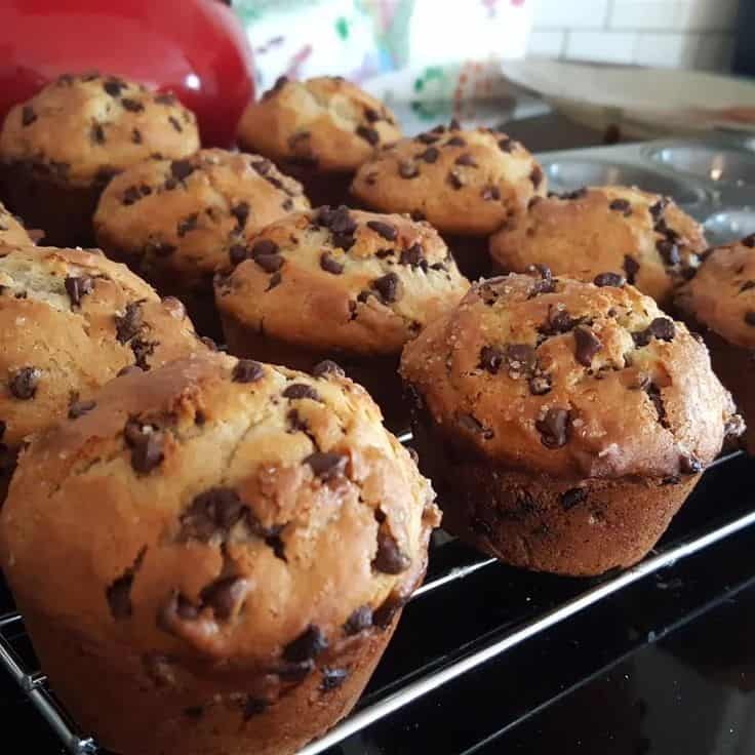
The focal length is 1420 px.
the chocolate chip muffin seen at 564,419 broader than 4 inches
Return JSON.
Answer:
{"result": false}
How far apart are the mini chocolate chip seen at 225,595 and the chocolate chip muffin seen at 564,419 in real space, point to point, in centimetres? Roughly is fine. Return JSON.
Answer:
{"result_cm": 9}
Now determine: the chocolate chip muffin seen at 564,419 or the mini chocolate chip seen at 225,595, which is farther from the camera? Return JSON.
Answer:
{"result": "chocolate chip muffin"}
